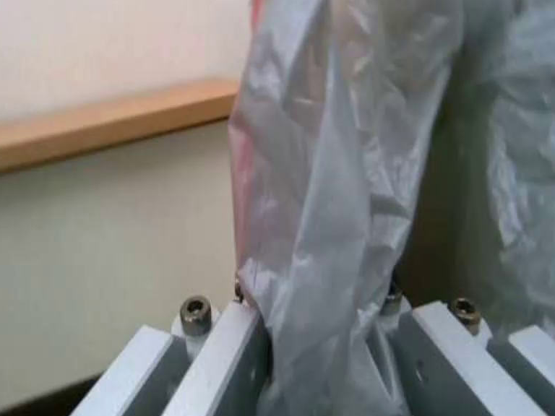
**Question:** Which of these two is further from the camera: point column 15, row 141, point column 60, row 352? Tell me briefly.
**Answer:** point column 60, row 352

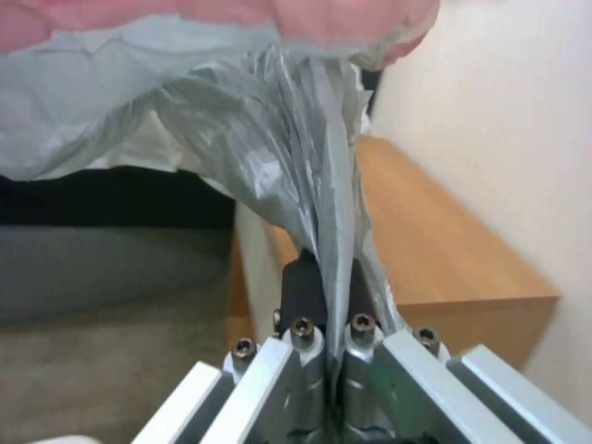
**Question:** Which of these two is further from the camera: point column 545, row 149, point column 407, row 189? Tell me briefly.
**Answer:** point column 407, row 189

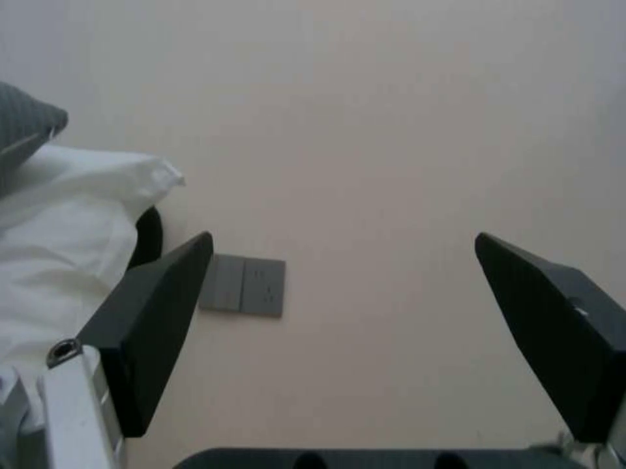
**Question:** Which of these two is further from the camera: point column 319, row 303, point column 159, row 31? Tell me briefly.
**Answer:** point column 159, row 31

